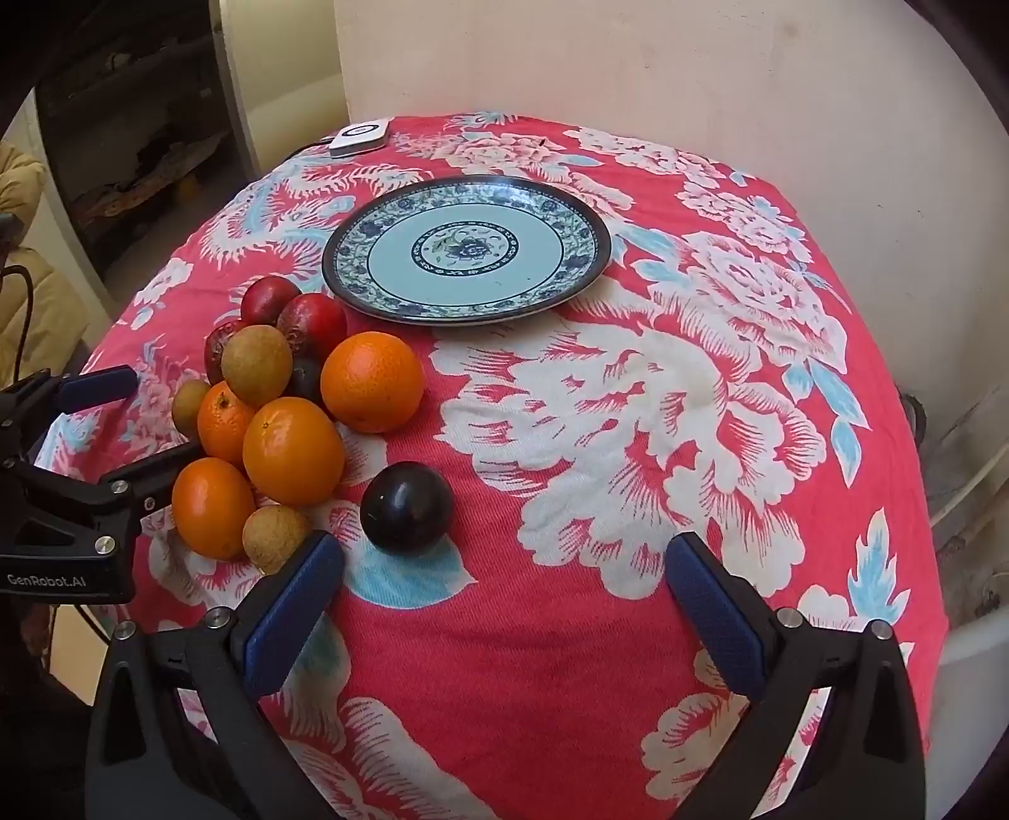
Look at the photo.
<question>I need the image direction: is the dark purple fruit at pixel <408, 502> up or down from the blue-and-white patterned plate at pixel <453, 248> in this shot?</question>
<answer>down</answer>
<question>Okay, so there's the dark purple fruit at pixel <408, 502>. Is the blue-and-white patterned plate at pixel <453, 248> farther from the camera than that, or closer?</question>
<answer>farther</answer>
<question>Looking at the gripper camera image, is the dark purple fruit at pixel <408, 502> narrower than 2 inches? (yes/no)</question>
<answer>yes</answer>
